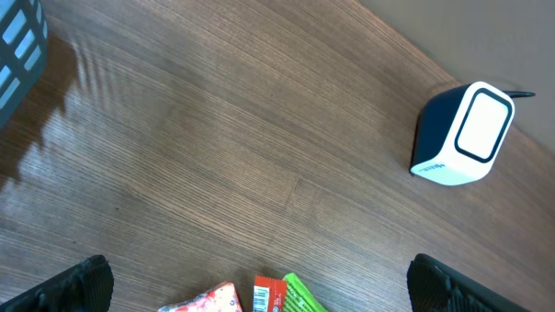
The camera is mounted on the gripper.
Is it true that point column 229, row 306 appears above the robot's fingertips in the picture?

no

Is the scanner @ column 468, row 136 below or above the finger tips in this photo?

above

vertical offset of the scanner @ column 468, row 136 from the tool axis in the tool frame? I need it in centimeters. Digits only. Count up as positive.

-5.8

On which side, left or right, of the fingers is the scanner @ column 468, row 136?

right

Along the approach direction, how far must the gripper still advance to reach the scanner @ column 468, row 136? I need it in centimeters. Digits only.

28.1

